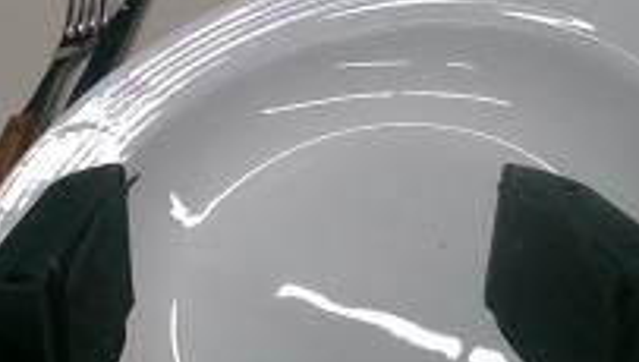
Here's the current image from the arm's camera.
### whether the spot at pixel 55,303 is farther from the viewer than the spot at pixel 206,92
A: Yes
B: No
B

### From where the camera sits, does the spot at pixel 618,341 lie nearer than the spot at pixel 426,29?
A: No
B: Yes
B

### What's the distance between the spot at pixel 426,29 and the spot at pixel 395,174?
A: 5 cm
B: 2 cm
A

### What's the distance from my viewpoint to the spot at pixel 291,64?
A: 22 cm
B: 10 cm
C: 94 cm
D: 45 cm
A

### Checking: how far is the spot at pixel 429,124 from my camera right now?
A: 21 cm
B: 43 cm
A

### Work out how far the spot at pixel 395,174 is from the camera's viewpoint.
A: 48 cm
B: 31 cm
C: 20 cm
C

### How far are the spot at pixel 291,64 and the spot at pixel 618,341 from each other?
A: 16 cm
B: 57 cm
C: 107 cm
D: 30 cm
A

